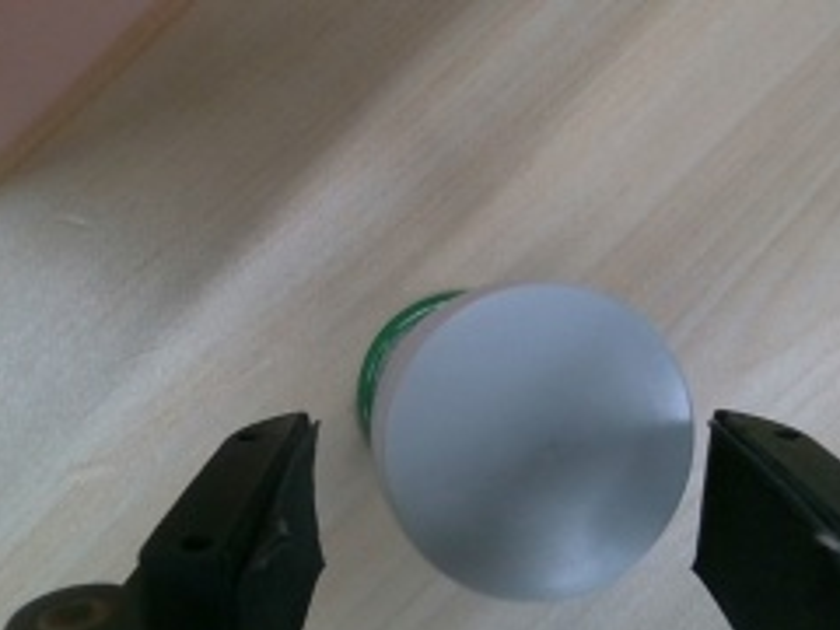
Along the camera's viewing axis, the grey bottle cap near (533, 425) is 0.093 m out.
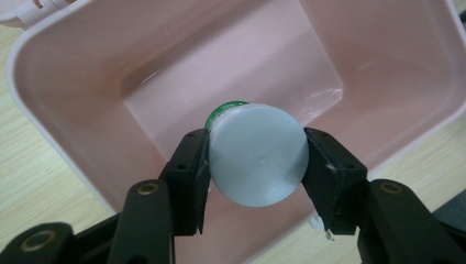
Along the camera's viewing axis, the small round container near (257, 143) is 0.093 m out.
